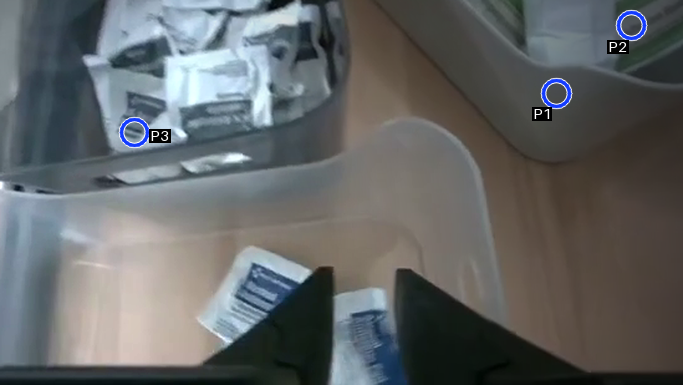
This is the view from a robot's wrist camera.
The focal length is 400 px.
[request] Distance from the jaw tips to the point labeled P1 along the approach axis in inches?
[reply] About 2.2 inches
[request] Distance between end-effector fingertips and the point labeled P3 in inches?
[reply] About 6.0 inches
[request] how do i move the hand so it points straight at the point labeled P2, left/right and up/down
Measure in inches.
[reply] 4.3 inches right / 3.0 inches up
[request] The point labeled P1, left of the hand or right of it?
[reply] Right
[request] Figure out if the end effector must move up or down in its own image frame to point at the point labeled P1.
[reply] Up
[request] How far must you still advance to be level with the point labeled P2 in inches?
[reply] About 3.3 inches
